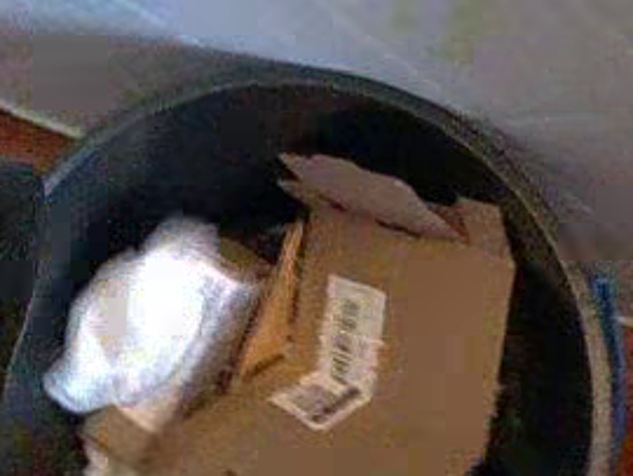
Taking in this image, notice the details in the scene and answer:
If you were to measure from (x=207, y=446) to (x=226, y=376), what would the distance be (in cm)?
6.0

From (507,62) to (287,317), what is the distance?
0.792 ft

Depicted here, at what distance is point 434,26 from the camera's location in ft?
1.26

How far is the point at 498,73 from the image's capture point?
414 millimetres

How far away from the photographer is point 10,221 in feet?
0.30

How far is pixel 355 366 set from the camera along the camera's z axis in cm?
53.3

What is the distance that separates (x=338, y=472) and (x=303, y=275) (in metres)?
0.13

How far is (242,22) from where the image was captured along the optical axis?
17.73 inches

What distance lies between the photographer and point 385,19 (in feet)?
1.28

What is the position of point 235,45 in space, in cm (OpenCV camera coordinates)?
(-4.3, -10.1, 49.3)

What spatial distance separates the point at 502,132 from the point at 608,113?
78 millimetres

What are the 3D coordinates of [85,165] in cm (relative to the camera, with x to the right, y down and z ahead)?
(-11.9, -3.8, 48.8)

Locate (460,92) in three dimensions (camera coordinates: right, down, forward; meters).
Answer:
(0.070, -0.071, 0.458)

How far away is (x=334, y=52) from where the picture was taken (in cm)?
45.4

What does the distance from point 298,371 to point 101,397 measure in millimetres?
112

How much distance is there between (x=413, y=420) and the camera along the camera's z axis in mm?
494

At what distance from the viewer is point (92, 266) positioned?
54.4cm
